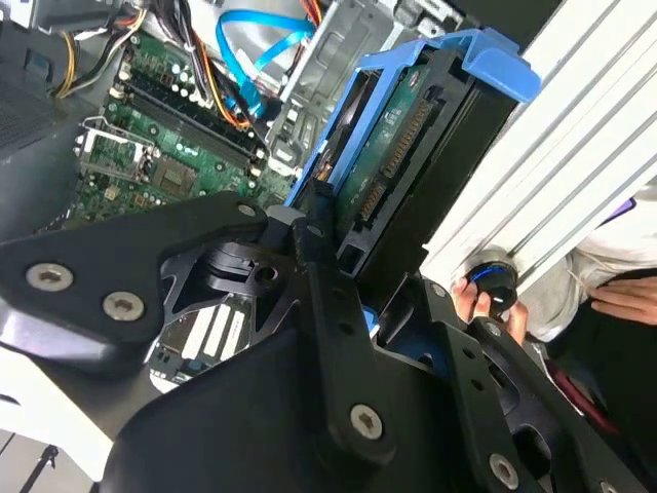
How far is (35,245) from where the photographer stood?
0.227 feet

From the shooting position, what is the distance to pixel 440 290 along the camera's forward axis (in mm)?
125

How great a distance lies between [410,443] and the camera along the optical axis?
0.231 ft

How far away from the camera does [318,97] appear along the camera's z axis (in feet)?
1.317

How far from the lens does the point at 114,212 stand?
1.540 feet

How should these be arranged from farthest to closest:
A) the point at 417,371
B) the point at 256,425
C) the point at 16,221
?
1. the point at 16,221
2. the point at 417,371
3. the point at 256,425

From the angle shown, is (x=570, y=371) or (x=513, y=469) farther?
(x=570, y=371)

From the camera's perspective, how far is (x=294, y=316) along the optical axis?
0.091 m

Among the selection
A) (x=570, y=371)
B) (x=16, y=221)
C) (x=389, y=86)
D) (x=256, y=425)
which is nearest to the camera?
(x=256, y=425)

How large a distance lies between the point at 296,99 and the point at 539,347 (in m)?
0.856

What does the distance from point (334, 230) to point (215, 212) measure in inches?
1.64

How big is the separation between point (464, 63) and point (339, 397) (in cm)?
8.4

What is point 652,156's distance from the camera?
1.417 feet

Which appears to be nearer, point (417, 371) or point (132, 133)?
point (417, 371)

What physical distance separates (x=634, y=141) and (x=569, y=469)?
46.6 cm

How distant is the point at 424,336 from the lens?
107mm

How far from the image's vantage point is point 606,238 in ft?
2.321

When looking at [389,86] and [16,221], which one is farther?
[16,221]

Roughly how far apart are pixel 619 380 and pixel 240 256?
86.2 cm

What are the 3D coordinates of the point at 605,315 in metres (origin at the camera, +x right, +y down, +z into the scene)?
(0.523, 0.134, 0.757)

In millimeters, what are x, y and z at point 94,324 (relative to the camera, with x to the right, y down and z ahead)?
(-36, 12, 62)

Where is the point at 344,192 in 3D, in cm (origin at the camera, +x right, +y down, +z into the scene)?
(0.6, -1.8, 14.3)

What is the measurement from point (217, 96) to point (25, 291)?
0.319 meters
